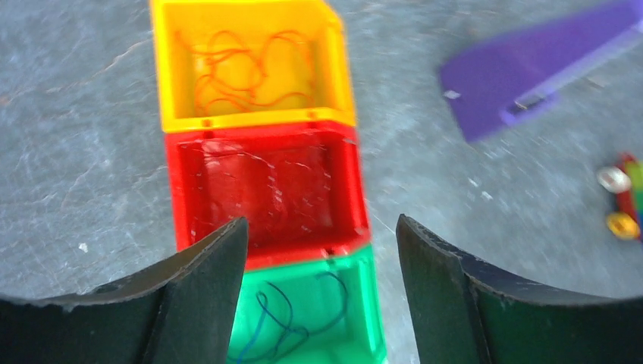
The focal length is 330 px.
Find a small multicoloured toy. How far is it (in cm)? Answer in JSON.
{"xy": [619, 177], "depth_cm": 43.2}
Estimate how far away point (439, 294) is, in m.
0.10
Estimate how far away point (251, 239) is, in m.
0.34
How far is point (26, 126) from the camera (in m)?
0.31
